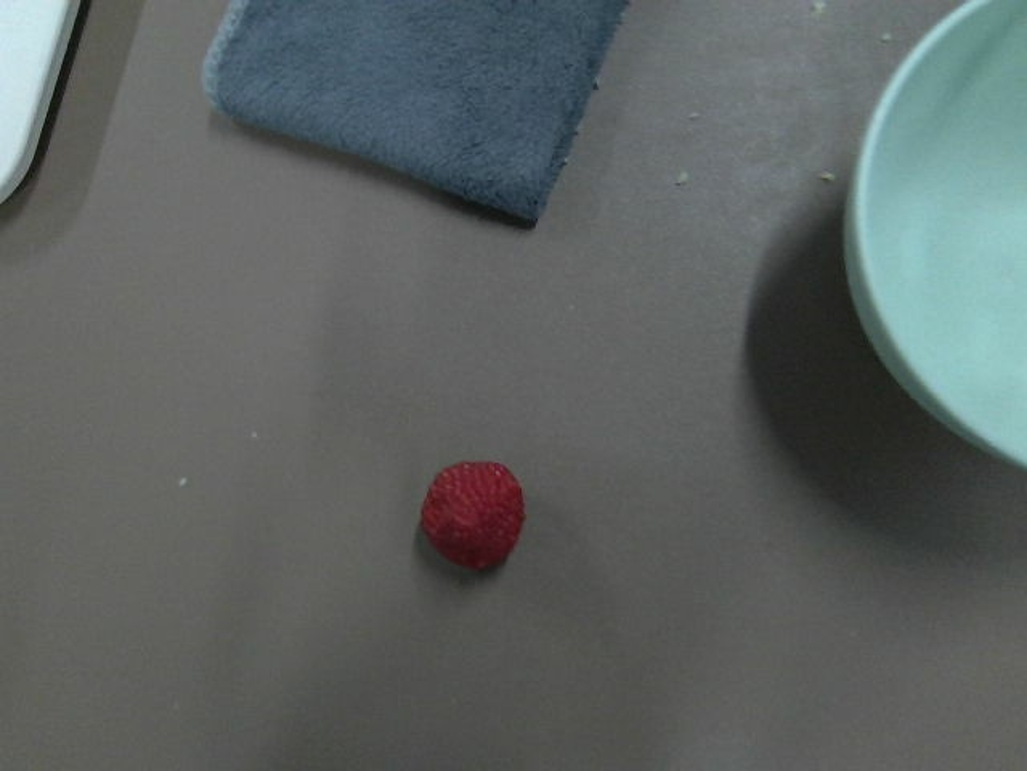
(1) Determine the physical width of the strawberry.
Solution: about 0.030 m
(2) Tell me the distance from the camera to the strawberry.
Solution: about 0.213 m
